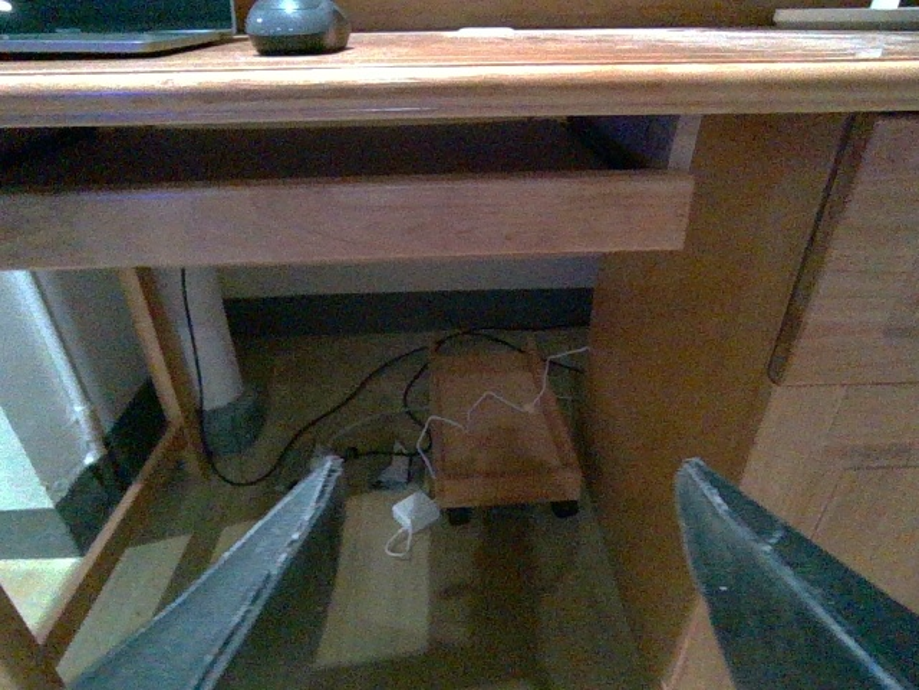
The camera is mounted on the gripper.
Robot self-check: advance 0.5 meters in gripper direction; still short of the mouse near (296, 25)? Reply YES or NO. NO
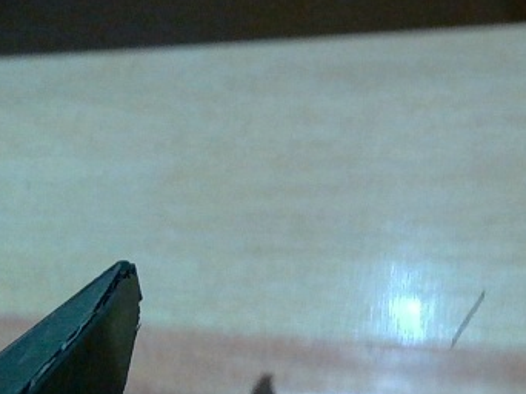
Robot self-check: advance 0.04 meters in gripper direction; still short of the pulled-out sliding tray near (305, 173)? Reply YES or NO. YES
